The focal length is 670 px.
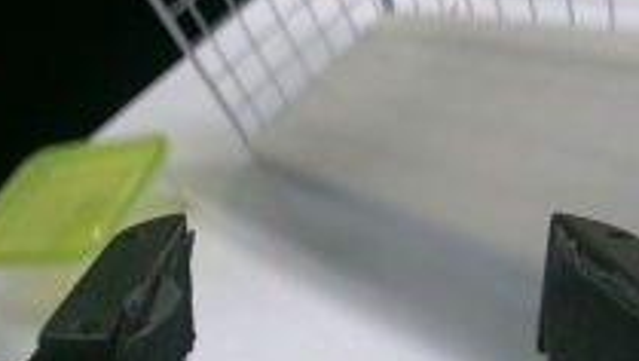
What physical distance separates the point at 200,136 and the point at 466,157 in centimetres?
23.8

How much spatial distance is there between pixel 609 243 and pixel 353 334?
233 mm

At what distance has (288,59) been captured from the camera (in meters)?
0.525

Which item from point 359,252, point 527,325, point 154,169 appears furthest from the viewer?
point 154,169

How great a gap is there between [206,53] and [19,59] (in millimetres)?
511

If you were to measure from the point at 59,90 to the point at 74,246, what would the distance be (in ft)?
2.346

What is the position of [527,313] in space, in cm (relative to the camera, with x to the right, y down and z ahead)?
(8.8, 5.7, 28.1)

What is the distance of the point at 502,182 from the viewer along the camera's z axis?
321 mm

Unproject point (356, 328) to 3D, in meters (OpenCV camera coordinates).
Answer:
(0.018, 0.071, 0.315)

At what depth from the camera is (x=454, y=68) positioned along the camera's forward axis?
40.7cm

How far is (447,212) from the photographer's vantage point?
32.4 centimetres

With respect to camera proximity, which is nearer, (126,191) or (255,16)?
(126,191)

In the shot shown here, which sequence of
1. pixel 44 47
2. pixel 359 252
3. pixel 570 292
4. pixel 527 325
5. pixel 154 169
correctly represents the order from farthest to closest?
pixel 44 47
pixel 154 169
pixel 359 252
pixel 527 325
pixel 570 292

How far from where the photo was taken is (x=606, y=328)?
8.4cm

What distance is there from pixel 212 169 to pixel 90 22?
2.148 feet

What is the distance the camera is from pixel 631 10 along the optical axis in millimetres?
374

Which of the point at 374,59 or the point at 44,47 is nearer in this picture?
the point at 374,59

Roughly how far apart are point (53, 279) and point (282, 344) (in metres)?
0.211

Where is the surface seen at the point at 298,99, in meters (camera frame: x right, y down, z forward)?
(-0.015, -0.055, 0.464)

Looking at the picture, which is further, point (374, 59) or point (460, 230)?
point (374, 59)

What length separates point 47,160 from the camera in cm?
49.5

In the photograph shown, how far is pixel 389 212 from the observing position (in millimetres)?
363

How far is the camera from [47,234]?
1.376 feet
